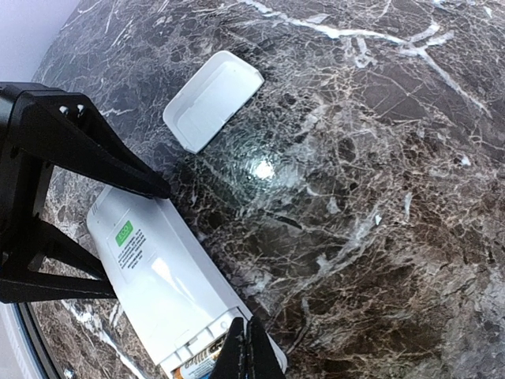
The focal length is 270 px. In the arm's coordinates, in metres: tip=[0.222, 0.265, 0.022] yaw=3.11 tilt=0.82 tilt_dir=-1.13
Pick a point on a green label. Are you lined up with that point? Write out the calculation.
Green label: at (123, 234)
Spot straight below the gripper: (262, 319)
Offset right in the image ≈ -0.071 m
Offset up in the image ≈ 0.038 m
Image right, in the arm's axes = (cos(yaw), sin(yaw)) = (cos(3.11), sin(3.11)) = (-1.000, 0.032)
Image up, in the arm's axes = (-sin(yaw), cos(yaw)) = (-0.032, -1.000)
Move = offset right · image right + offset up · image up = -0.071 · (-1.000, 0.032) + 0.038 · (-0.032, -1.000) = (0.070, -0.040) m
Target = tip + move = (0.222, 0.265) + (0.070, -0.040) = (0.292, 0.225) m
Distance to move = √(0.070² + (-0.040)²) = 0.081 m
Lined up (within 0.02 m)? 0.081 ≥ 0.02, so no
